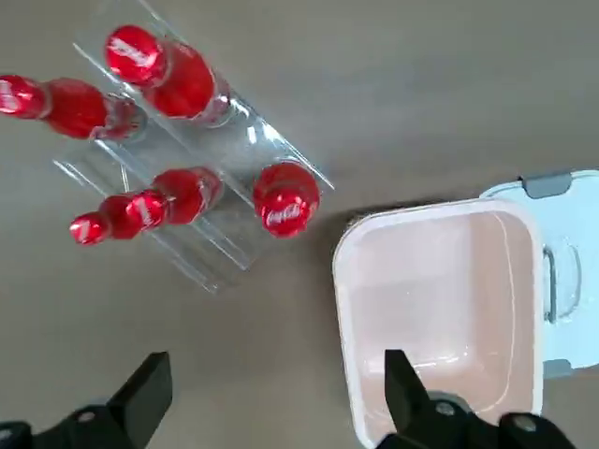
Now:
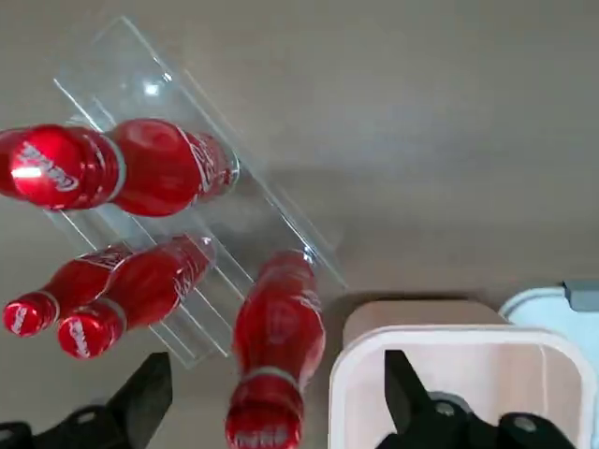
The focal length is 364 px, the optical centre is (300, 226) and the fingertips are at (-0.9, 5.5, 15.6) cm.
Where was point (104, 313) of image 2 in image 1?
[159, 195]
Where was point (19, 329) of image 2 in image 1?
[84, 239]
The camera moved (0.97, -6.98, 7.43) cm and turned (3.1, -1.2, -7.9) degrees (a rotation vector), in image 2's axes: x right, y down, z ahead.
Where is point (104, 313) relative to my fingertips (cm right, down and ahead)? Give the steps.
Match in image 1: (159, 195)
Lens distortion: small
Corrected for the turn = (159, 195) rotated by (-3.1, 1.2, 7.9) degrees = (172, 197)
Shift in y = 197 - 313 = -116 px
Pixels from centre = 197 - 226 = -29 px
Depth = (focal length × move down - pixels from centre × move ahead) / shift = (364 × (-6.98) - (-29) × 7.43) / (-116) = (-2540.72 - (-215.47)) / (-116) = -2325.25 / (-116) = 20.0 cm
Right of the camera ≈ -10.9 cm
Down from the camera ≈ 4.9 cm
From the fingertips = (right, down, depth) - fingertips = (-10.9, 4.9, 20.0) - (-0.9, 5.5, 15.6) = (-10.0, -0.6, 4.4) cm
Would closing now pinch that exact spot? no
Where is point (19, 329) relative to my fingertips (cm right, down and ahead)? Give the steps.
Match in image 1: (84, 239)
Lens distortion: small
Corrected for the turn = (84, 239) rotated by (-3.1, 1.2, 7.9) degrees = (93, 229)
Shift in y = 229 - 329 = -100 px
Pixels from centre = 229 - 226 = 3 px
Depth = (focal length × move down - pixels from centre × move ahead) / shift = (364 × (-6.98) - 3 × 7.43) / (-100) = (-2540.72 - 22.29) / (-100) = -2563.01 / (-100) = 25.6 cm
Right of the camera ≈ -20.0 cm
Down from the camera ≈ 7.4 cm
From the fingertips = (right, down, depth) - fingertips = (-20.0, 7.4, 25.6) - (-0.9, 5.5, 15.6) = (-19.1, 1.9, 10.0) cm
Would closing now pinch that exact spot? no
